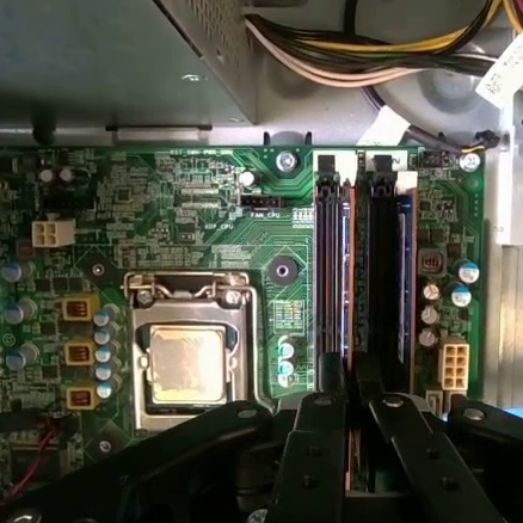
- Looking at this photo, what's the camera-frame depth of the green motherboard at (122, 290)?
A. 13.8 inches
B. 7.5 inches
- B
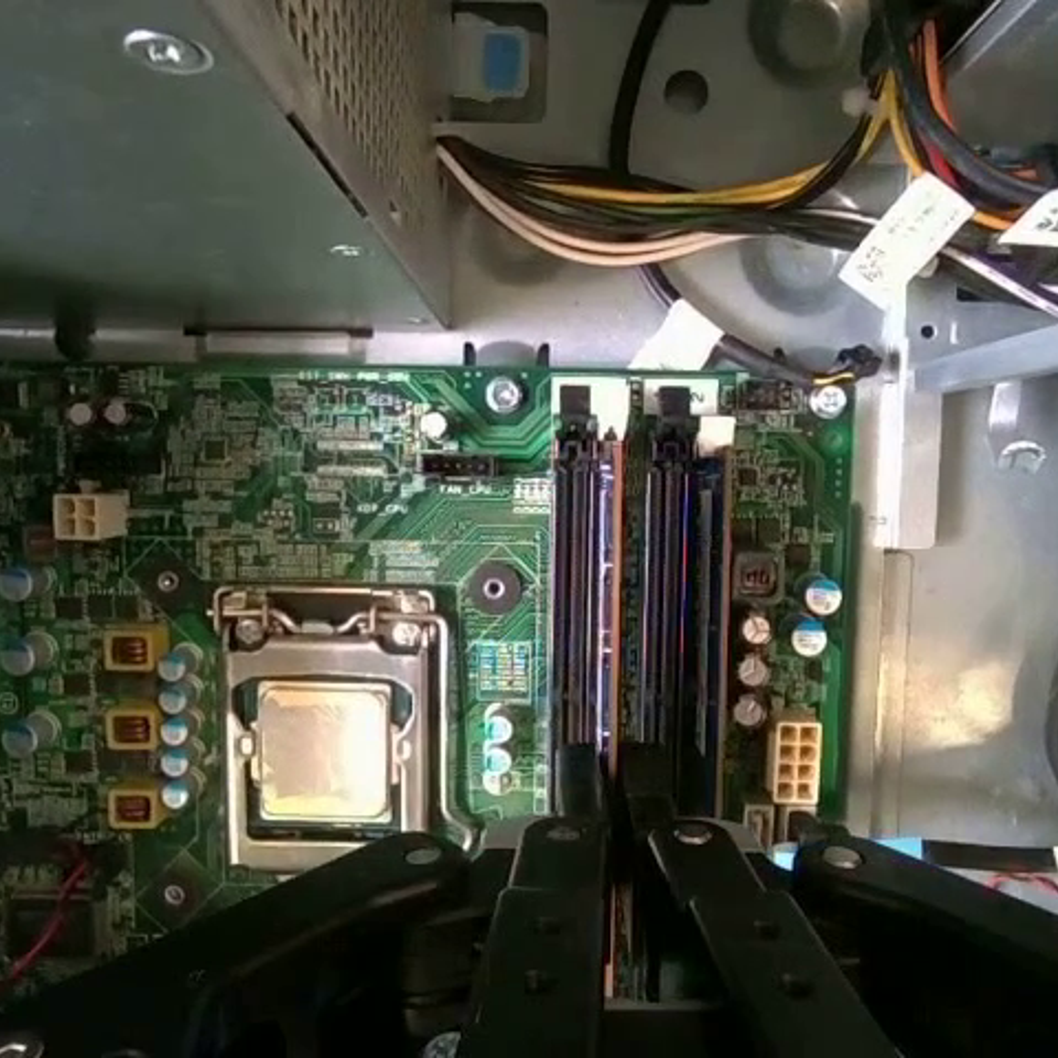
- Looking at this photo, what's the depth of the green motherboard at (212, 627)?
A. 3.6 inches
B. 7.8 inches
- B
